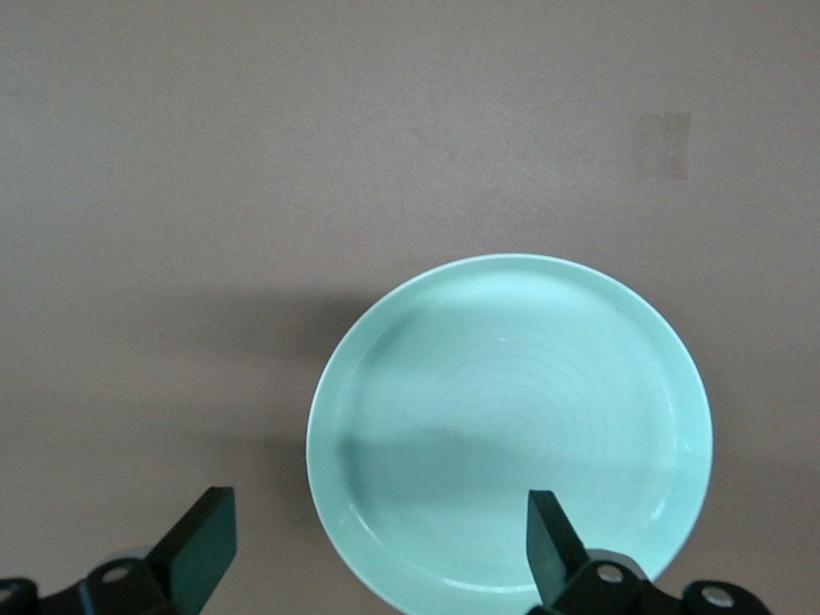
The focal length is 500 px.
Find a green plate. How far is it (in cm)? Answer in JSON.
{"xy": [505, 431], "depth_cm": 23.7}
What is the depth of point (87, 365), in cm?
24.1
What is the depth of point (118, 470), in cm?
24.8
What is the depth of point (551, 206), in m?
0.225
